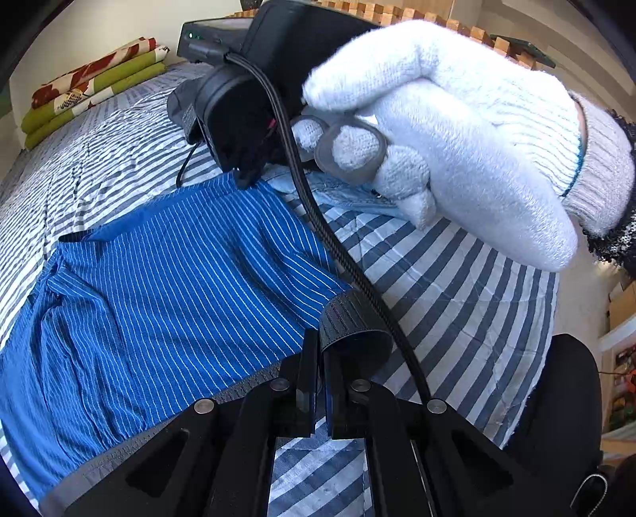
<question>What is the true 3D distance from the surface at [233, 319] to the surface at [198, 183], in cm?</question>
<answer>12.8 centimeters</answer>
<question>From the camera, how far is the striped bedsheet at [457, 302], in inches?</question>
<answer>5.5 inches</answer>
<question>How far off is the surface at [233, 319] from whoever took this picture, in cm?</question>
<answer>12.2 centimeters</answer>
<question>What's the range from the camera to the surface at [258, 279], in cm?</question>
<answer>13.7 centimeters</answer>
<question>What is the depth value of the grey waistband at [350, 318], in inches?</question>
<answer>4.0 inches</answer>
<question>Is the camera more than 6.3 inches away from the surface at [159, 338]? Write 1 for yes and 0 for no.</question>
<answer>0</answer>
